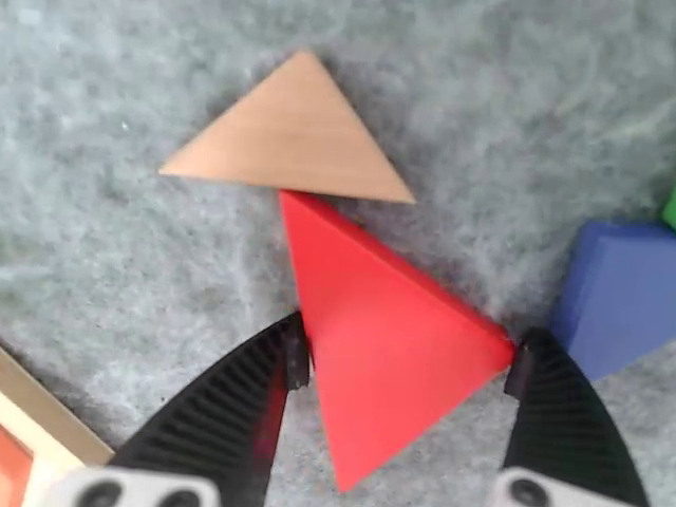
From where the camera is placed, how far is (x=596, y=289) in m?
0.10

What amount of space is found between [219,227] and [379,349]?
45 mm

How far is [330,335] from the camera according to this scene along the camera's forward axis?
110 mm

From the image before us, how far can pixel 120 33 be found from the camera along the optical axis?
0.09 metres

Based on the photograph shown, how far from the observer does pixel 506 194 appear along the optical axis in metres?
0.10

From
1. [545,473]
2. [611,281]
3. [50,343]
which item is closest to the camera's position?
[545,473]

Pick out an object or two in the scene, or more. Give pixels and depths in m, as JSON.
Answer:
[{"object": "red triangle", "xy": [370, 284], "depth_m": 0.101}]

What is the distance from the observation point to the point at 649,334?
0.10 metres

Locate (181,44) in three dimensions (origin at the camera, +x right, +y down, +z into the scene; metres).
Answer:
(-0.030, -0.037, 0.085)

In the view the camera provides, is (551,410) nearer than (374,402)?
Yes

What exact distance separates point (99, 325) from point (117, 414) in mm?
32

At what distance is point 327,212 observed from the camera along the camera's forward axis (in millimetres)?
97

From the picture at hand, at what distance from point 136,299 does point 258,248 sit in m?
0.03

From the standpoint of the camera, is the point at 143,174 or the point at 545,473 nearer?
the point at 545,473

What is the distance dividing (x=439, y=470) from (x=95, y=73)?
0.444 feet

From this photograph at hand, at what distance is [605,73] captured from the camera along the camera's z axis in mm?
86

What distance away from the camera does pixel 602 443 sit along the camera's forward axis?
83 mm

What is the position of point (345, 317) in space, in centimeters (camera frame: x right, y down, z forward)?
(-0.1, 1.4, 10.7)
